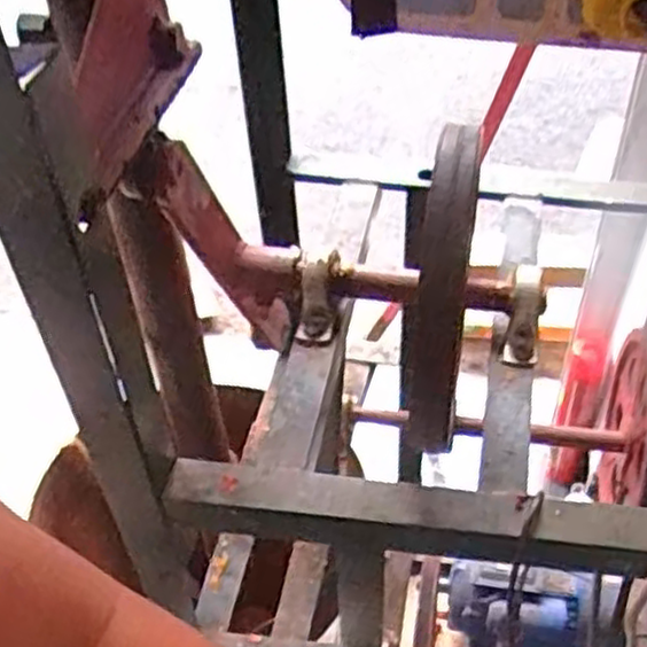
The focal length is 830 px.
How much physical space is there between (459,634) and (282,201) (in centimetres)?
73.6

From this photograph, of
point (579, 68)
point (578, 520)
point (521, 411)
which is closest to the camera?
point (578, 520)

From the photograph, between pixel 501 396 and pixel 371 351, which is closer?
pixel 501 396

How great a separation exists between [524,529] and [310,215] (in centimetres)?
48.3

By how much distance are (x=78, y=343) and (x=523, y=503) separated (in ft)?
1.05

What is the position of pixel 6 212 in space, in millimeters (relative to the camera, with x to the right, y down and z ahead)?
(-162, -55, 462)

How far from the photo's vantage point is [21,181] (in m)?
0.44

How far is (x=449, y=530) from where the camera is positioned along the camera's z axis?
58.2cm

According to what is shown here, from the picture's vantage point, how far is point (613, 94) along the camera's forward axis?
257.0 cm

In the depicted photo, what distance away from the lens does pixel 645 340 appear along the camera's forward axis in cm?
93.2

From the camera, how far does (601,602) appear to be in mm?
1141

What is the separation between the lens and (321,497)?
606 mm

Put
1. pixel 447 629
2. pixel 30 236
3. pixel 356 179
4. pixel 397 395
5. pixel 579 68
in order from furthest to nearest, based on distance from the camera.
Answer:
1. pixel 579 68
2. pixel 447 629
3. pixel 397 395
4. pixel 356 179
5. pixel 30 236

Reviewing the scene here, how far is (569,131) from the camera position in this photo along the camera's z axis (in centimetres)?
263.4

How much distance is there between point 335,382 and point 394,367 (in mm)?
273

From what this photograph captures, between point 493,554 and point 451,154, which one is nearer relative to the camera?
point 493,554

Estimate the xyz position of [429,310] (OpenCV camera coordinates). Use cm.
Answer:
(10.6, -1.2, 82.7)

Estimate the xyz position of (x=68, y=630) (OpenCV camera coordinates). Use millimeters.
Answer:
(-87, 106, 287)

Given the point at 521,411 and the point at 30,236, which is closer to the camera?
the point at 30,236

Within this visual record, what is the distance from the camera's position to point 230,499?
607 millimetres

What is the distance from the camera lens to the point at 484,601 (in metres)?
1.17

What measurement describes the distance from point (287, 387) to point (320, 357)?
42mm

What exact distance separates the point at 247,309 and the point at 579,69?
86.57 inches
